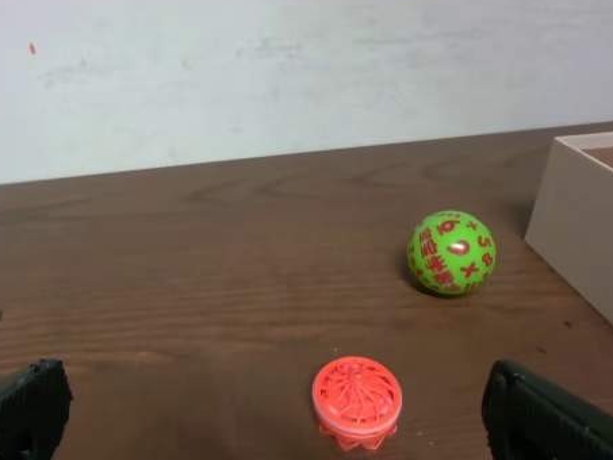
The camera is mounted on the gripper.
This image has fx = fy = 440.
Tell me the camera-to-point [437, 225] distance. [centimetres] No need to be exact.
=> 34 centimetres
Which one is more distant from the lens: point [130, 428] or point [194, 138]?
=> point [194, 138]
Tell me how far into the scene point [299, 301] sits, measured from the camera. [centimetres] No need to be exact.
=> 36 centimetres
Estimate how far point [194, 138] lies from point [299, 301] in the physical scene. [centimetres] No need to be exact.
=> 31 centimetres
